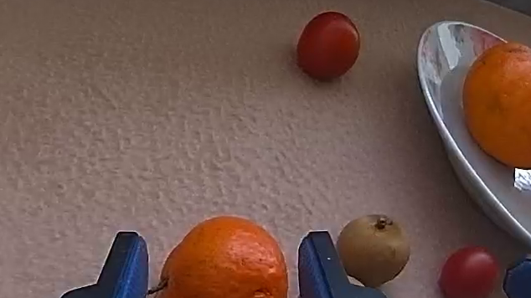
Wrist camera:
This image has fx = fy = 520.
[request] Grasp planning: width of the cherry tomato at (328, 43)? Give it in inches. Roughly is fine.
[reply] 1 in.
